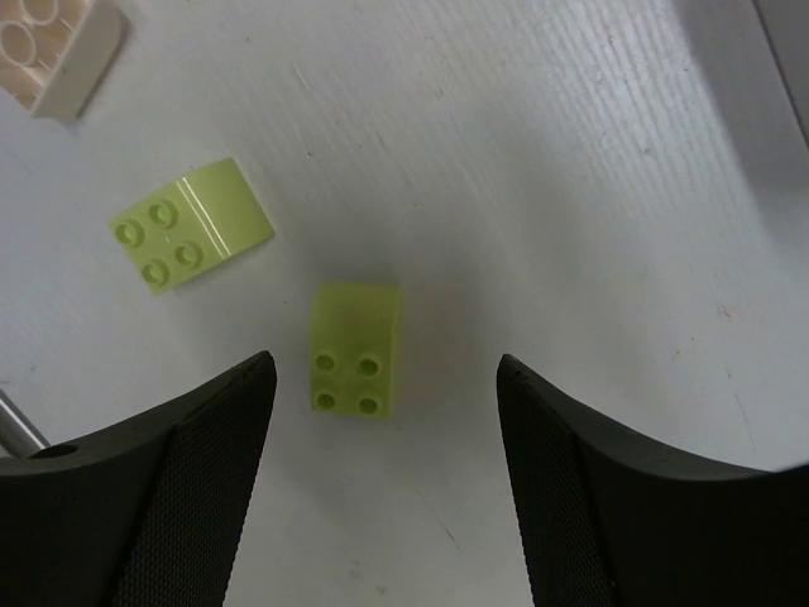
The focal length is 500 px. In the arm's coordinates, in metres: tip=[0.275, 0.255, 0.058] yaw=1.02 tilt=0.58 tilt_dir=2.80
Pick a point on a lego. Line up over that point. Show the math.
Lego: at (197, 221)
Spot straight below the gripper: (399, 328)
Gap right in the image: about -0.071 m
Gap up in the image: about 0.037 m
Image right, in the arm's axes = (cos(yaw), sin(yaw)) = (cos(1.02), sin(1.02)) = (0.523, 0.852)
Image up, in the arm's axes = (-sin(yaw), cos(yaw)) = (-0.852, 0.523)
Move = gap right * image right + gap up * image up = -0.071 * (0.523, 0.852) + 0.037 * (-0.852, 0.523) = (-0.069, -0.041) m
New position = tip + move = (0.275, 0.255) + (-0.069, -0.041) = (0.206, 0.214) m
Distance to move = sqrt((-0.069)^2 + (-0.041)^2) = 0.080 m
Lined up before the move (within 0.02 m)? 0.080 >= 0.02, so no
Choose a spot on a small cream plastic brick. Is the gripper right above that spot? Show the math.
Small cream plastic brick: at (57, 43)
Spot straight below the gripper: (399, 328)
Gap right in the image: about -0.109 m
Gap up in the image: about 0.094 m
Image right, in the arm's axes = (cos(yaw), sin(yaw)) = (cos(1.02), sin(1.02)) = (0.523, 0.852)
Image up, in the arm's axes = (-sin(yaw), cos(yaw)) = (-0.852, 0.523)
Move = gap right * image right + gap up * image up = -0.109 * (0.523, 0.852) + 0.094 * (-0.852, 0.523) = (-0.137, -0.044) m
New position = tip + move = (0.275, 0.255) + (-0.137, -0.044) = (0.138, 0.211) m
Distance to move = sqrt((-0.137)^2 + (-0.044)^2) = 0.144 m
Lined up (within 0.02 m)? 0.144 >= 0.02, so no
